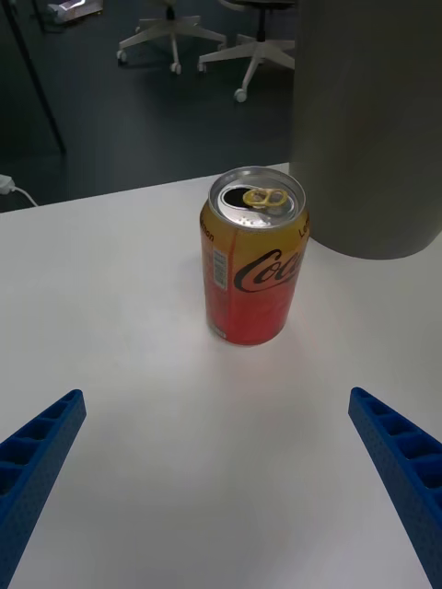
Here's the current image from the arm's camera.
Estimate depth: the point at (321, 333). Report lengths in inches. 11.4 inches
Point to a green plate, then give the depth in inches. No green plate in this image
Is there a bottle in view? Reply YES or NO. NO
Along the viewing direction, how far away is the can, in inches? 7.9 inches
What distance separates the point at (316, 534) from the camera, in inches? 8.3 inches
